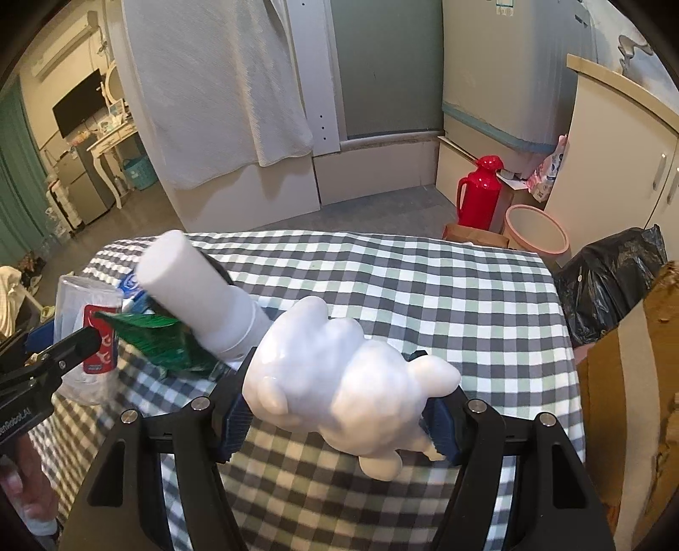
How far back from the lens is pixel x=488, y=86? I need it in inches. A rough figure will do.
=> 22 in
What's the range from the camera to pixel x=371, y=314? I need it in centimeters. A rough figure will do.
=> 17 cm
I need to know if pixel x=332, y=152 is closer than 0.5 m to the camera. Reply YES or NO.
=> NO
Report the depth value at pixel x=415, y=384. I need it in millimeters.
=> 78 mm
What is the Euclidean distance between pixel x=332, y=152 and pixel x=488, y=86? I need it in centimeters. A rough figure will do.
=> 67 cm
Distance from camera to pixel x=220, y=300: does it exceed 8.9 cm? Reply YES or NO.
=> YES
